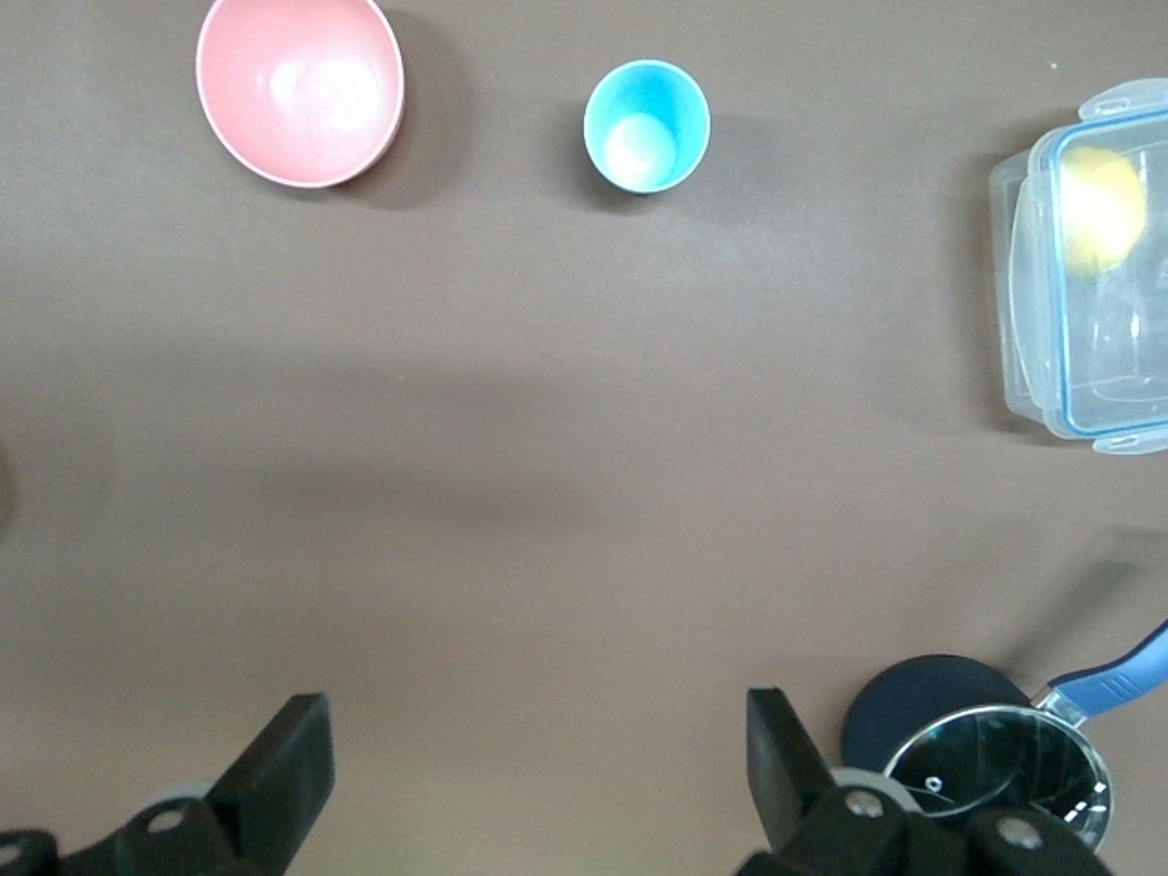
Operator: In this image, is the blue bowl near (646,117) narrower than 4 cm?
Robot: No
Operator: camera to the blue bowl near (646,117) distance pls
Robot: About 49.2 cm
